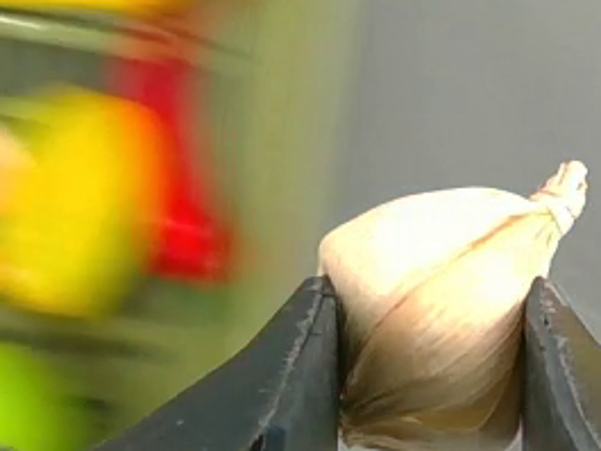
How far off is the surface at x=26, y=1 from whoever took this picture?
Approximately 417 mm.
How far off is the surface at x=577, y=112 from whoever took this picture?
Approximately 476 mm.
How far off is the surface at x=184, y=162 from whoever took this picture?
Approximately 393 mm.
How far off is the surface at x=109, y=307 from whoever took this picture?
Approximately 377 mm.
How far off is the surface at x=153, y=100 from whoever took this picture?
Approximately 405 mm.
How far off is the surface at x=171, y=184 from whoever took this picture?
Approximately 385 mm.
